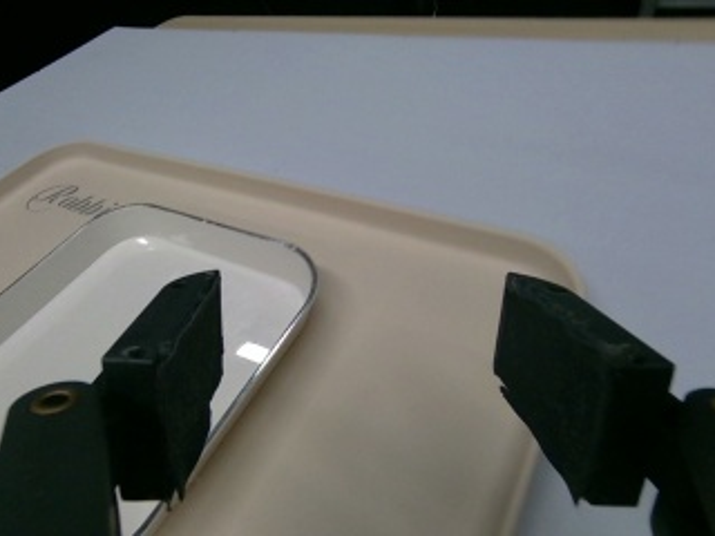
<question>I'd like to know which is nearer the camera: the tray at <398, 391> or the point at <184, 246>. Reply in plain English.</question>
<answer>Looks like the tray at <398, 391>.</answer>
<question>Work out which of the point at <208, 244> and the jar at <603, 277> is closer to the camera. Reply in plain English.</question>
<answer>The camera can't see the jar from here.</answer>
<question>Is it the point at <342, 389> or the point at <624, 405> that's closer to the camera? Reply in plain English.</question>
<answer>The point at <624, 405> is the nearer one.</answer>
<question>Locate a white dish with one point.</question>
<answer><63, 336></answer>
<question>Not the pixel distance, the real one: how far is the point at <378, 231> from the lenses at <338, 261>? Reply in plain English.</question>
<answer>I can't spot any lenses.</answer>
